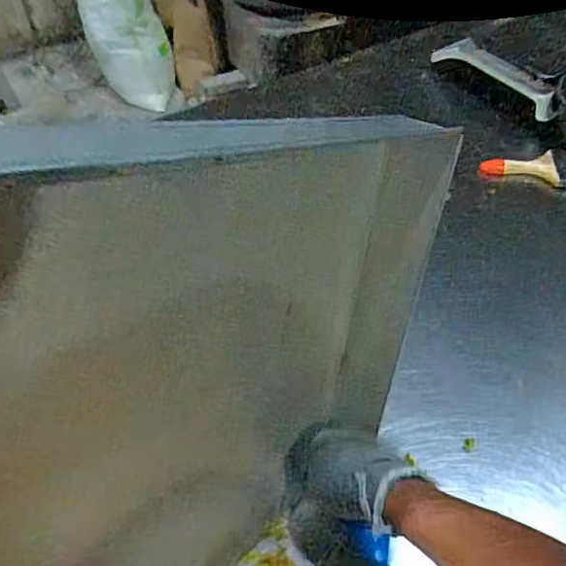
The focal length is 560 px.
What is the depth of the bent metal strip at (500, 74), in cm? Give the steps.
Edges: (435, 49), (555, 116)
True span ≈ 30.0 cm
Span in the image = √((555 - 435)² + (116 - 49)²) = 137 px
Distance from the camera = focal length × true span / span in the image = 560 × 30.0 / 137 = 122.6 cm
